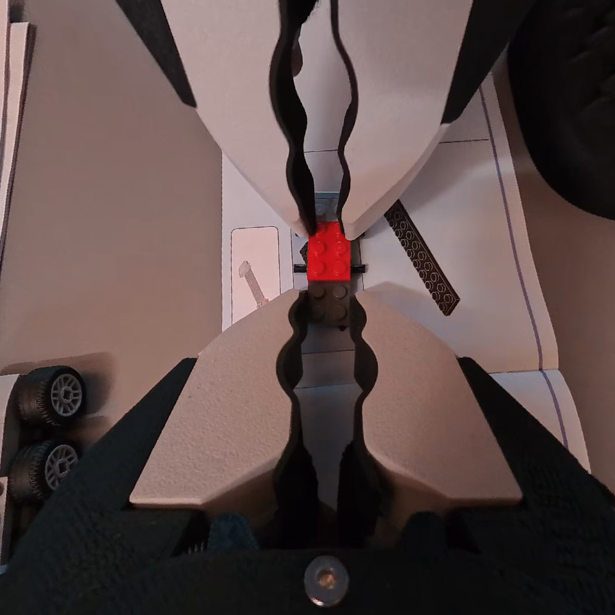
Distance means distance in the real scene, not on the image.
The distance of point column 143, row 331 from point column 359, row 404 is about 0.103m.
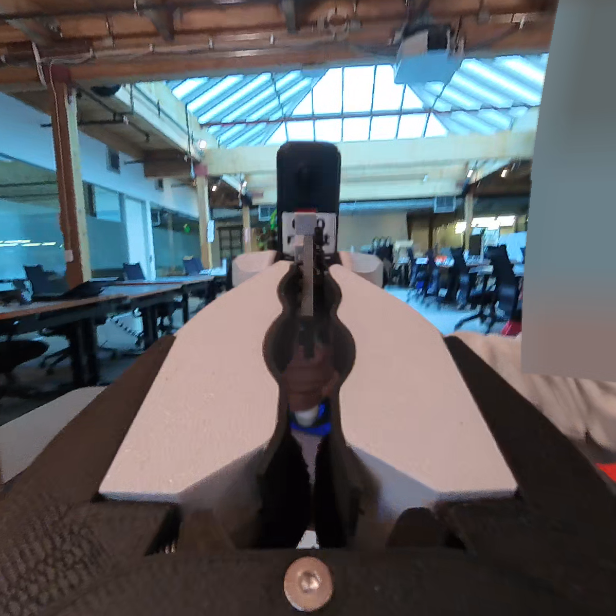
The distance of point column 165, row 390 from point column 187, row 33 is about 5.070m.
